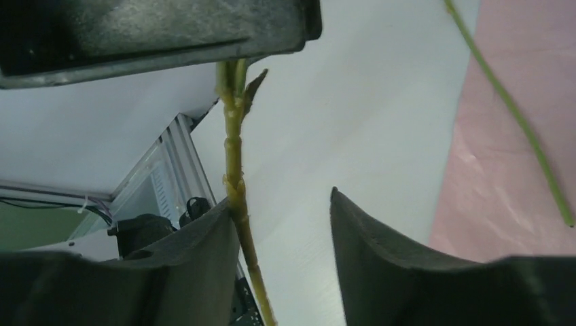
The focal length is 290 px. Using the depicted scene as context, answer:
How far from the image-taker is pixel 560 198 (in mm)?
243

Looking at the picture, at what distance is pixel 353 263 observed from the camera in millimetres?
95

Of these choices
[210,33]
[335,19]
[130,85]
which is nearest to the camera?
[210,33]

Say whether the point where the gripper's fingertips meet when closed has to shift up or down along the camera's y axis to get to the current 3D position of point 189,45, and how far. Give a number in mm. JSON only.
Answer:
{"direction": "up", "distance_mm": 46}

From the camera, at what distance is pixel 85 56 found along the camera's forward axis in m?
0.08

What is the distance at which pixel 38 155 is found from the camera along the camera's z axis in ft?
1.76

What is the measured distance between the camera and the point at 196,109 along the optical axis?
24.50 inches

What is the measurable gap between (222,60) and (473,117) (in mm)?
303

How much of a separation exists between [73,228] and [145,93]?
1.267ft

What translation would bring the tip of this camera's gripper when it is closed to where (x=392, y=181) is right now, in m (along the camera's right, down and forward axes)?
(0.117, 0.004, 0.179)

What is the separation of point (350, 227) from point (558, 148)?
0.26 meters

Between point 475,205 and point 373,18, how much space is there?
0.897ft

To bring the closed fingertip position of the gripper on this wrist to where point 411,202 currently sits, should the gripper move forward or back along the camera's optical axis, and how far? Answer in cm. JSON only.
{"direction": "forward", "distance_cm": 16.2}

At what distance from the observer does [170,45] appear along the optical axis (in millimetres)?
74

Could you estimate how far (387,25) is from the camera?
1.251 feet

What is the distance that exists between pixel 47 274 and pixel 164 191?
1.921 feet

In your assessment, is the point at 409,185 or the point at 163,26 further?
the point at 409,185

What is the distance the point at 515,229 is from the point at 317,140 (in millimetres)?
235

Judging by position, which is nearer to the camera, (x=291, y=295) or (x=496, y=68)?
(x=496, y=68)

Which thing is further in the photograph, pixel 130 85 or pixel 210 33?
pixel 130 85

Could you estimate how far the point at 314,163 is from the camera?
0.39 metres

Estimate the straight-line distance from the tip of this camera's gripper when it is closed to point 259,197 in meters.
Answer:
0.29

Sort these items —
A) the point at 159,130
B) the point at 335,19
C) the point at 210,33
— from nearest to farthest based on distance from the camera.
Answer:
the point at 210,33
the point at 335,19
the point at 159,130

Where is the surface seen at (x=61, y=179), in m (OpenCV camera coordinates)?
(-0.471, 0.034, 0.596)

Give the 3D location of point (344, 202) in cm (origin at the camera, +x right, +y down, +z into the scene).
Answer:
(2.3, 1.7, 12.5)

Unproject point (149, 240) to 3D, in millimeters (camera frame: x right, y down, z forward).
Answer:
(-170, 92, 349)

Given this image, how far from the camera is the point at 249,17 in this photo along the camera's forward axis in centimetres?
6.8
